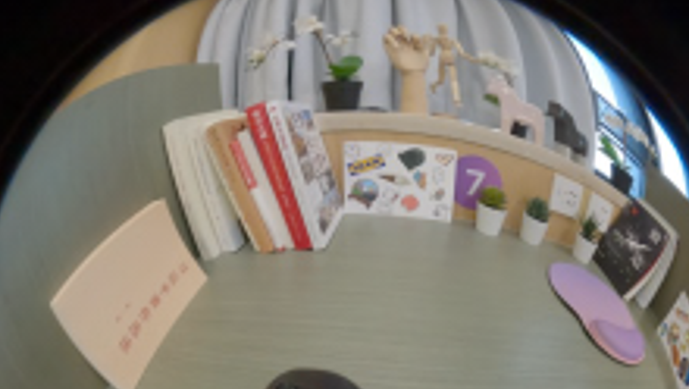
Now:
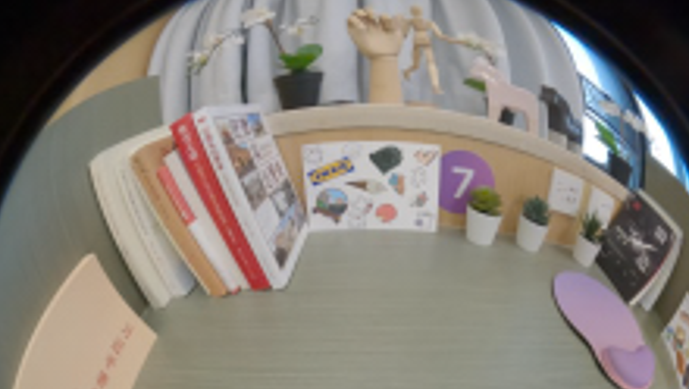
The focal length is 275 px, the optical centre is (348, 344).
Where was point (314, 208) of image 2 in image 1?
[350, 194]
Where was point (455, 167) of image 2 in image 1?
[469, 169]
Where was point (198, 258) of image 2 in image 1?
[254, 218]
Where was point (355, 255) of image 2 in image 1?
[382, 233]
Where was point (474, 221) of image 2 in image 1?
[482, 214]
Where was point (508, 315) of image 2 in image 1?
[505, 284]
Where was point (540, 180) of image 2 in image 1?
[542, 184]
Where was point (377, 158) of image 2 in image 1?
[404, 157]
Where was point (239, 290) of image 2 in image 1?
[284, 249]
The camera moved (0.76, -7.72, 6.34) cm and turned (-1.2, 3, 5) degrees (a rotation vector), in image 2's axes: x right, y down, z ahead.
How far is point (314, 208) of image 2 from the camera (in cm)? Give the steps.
Match in image 1: (350, 194)
Lens distortion: too large to triangulate
Depth ≈ 40.1 cm
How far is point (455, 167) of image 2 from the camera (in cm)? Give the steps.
Match in image 1: (469, 169)
Lens distortion: too large to triangulate
Depth ≈ 34.2 cm
